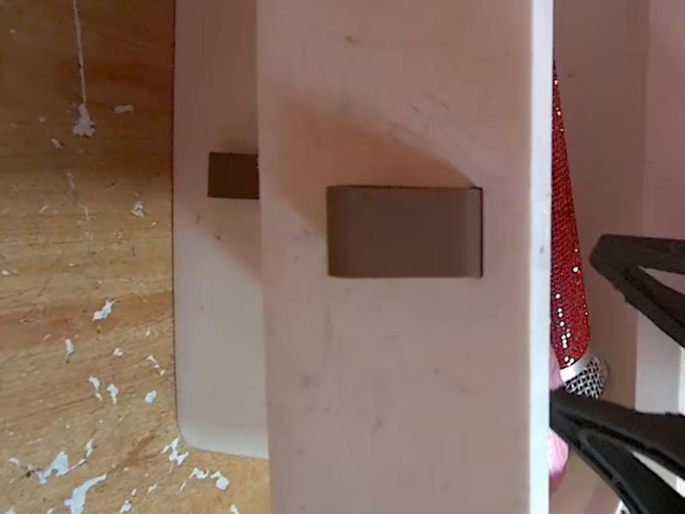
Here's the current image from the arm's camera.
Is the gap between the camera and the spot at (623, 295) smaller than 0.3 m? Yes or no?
Yes
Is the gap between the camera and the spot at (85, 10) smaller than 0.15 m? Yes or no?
No
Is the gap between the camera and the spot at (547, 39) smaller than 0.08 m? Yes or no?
No
